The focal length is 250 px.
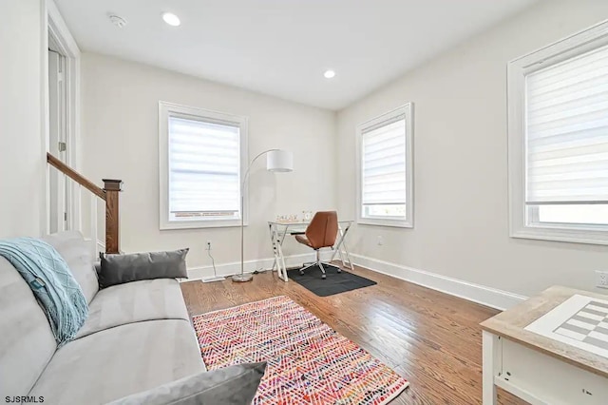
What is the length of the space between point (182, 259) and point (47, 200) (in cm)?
115

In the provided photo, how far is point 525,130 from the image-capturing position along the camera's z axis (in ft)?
7.09

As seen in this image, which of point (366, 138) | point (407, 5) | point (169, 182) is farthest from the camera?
point (366, 138)

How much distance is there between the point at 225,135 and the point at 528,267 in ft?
11.8

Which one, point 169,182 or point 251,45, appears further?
point 169,182

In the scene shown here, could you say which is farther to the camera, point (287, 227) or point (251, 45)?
point (287, 227)

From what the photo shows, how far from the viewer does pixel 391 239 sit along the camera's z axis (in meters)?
3.41

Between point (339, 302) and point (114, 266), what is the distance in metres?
1.90

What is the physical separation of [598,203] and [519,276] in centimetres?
77

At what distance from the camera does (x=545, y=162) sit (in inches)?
82.0

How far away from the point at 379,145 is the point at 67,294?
11.6 feet

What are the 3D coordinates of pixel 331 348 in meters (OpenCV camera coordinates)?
(0.18, 0.96, 1.67)

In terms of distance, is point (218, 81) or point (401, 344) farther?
point (218, 81)

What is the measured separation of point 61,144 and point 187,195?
1.27m

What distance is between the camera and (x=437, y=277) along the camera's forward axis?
2.81m

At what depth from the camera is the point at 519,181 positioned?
218cm

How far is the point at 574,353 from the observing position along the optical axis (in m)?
0.82

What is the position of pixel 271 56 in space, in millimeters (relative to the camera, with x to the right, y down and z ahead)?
(-368, -1637, 2848)

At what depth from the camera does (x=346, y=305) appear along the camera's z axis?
241 cm

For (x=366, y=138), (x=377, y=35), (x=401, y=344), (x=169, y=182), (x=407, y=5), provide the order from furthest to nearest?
(x=366, y=138)
(x=169, y=182)
(x=377, y=35)
(x=407, y=5)
(x=401, y=344)

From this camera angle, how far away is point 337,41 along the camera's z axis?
2594mm

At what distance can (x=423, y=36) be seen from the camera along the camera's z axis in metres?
2.52

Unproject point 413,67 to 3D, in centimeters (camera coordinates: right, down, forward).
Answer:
(133, -163, 308)
